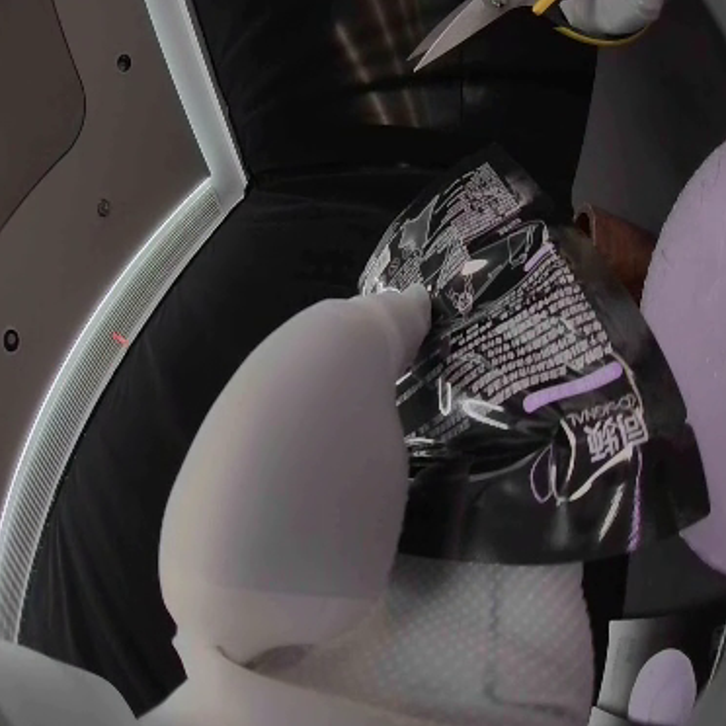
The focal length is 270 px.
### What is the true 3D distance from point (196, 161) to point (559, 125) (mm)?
1772

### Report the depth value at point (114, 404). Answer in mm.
853

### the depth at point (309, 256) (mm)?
1031

